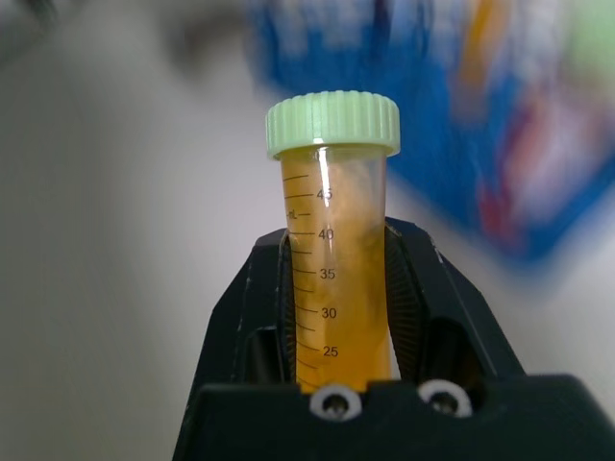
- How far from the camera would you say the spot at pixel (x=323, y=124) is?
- 8.4 cm
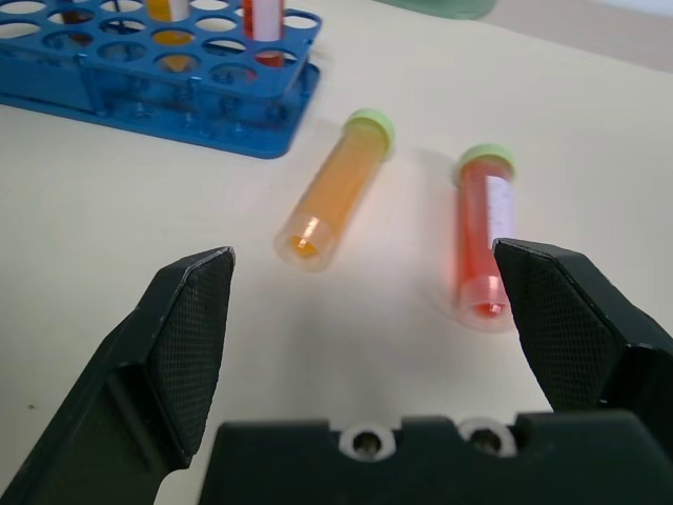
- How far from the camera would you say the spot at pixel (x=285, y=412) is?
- 16.4 cm
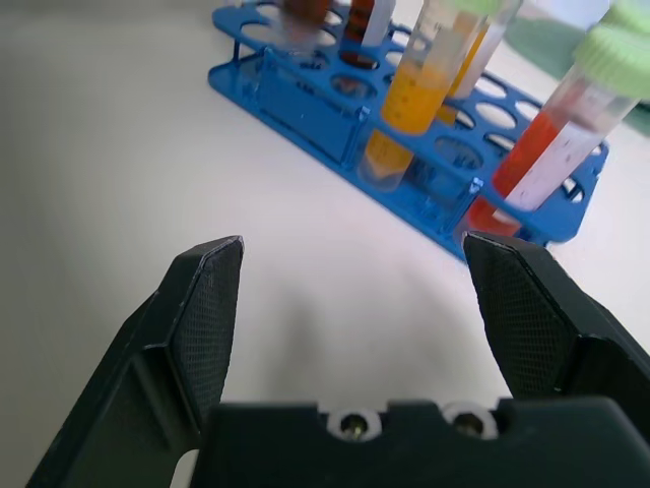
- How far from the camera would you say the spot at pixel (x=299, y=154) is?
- 24.6 cm
